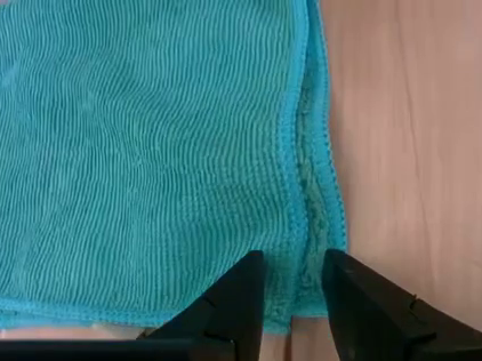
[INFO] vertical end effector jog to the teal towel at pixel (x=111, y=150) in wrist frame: up by 2.8 centimeters
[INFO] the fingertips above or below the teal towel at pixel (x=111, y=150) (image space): below
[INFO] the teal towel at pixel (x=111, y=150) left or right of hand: left
